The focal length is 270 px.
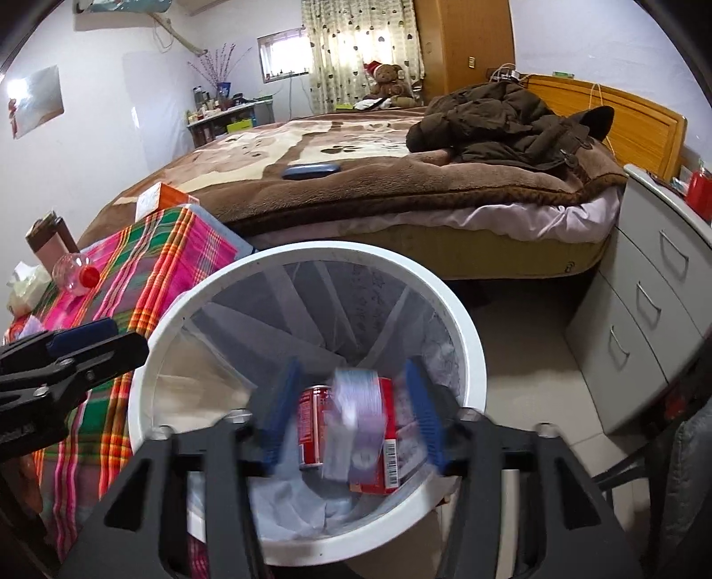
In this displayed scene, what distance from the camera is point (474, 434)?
0.07 m

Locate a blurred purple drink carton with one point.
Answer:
(356, 427)

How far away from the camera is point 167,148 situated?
1.63m

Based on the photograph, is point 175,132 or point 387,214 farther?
point 175,132

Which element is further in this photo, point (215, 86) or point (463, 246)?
point (215, 86)

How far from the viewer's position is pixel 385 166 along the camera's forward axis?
516 millimetres

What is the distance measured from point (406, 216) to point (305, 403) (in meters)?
0.39

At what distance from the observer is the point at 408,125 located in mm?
1045

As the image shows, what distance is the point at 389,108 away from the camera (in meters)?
1.88

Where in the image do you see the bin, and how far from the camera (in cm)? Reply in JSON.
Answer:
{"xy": [471, 338], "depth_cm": 14.9}

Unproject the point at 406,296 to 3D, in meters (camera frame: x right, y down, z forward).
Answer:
(0.046, 0.000, 0.214)

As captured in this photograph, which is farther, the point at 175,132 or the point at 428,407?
the point at 175,132

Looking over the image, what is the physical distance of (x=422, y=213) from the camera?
0.50 m

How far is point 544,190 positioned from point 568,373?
1.709ft

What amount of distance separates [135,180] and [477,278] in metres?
2.11

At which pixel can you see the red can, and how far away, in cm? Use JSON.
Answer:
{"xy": [313, 427], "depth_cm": 23.7}

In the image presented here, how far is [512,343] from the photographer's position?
70.1cm

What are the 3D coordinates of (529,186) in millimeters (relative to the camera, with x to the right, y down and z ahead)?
(386, -235, 459)

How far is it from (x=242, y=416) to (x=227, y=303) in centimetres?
18.5

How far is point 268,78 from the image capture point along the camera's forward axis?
1.91 metres
